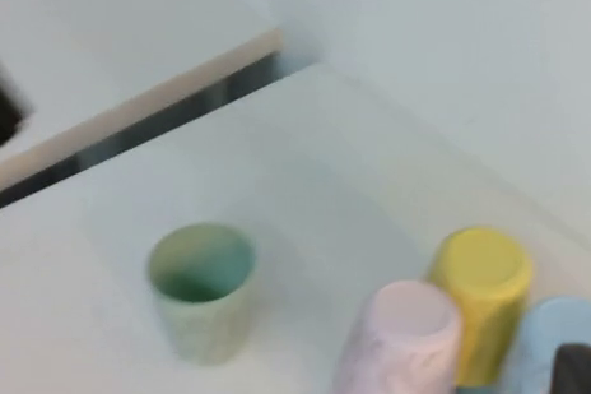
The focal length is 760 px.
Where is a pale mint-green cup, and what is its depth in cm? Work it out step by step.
Position in the image: (201, 264)
Opposite edges: (201, 223), (201, 364)
Size in the image = 364 − 223 = 141 px
True size ≈ 10.8 cm
Depth = focal length × true size / size in the image = 760 × 10.8 / 141 = 58.2 cm
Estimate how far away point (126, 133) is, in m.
0.843
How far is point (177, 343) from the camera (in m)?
0.577
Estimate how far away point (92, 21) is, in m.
0.950
